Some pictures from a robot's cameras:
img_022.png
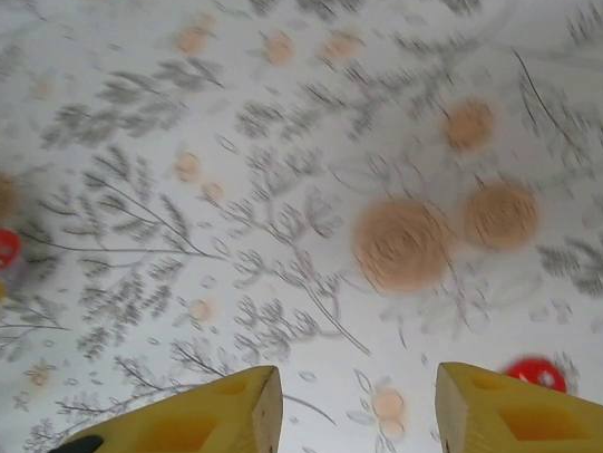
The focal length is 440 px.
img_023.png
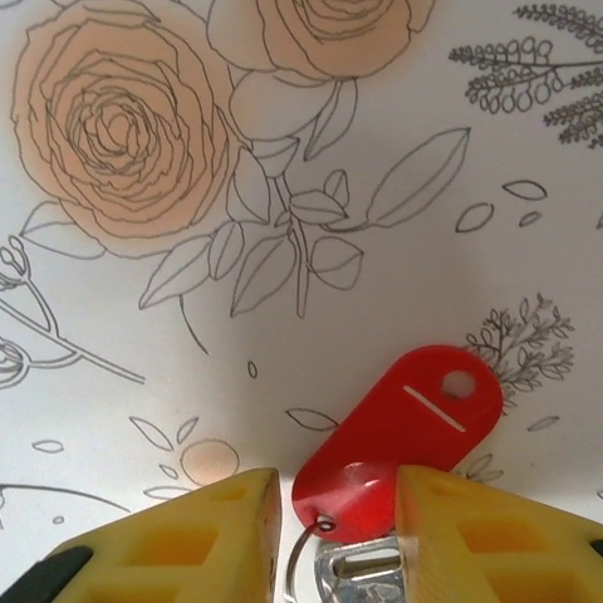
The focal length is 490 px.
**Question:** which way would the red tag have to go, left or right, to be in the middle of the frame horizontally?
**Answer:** left

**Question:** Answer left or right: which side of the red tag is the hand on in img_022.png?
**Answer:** left

